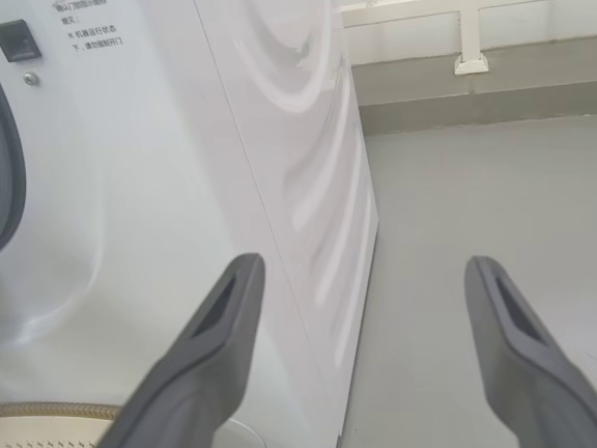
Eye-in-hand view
1. Of the spot at column 580, row 121 and the spot at column 29, row 353, which sits deeper in the scene?
the spot at column 580, row 121
2. Distance from the spot at column 580, row 121 to the spot at column 26, row 152? Use cm.
91.9 cm
3. Looking at this photo, what's the depth of the spot at column 571, row 218? Use cm.
72.2 cm
4. distance camera the spot at column 26, row 152
Use cm.
35.1 cm
5. Of the spot at column 382, row 298 and the spot at column 520, row 103, which has the smaller depth?
the spot at column 382, row 298
6. Estimate the distance from the camera to the spot at column 568, row 107. Use cm.
96.4 cm
7. What's the straight distance from the spot at column 382, row 298 over to the spot at column 520, row 103? Use cm.
55.6 cm
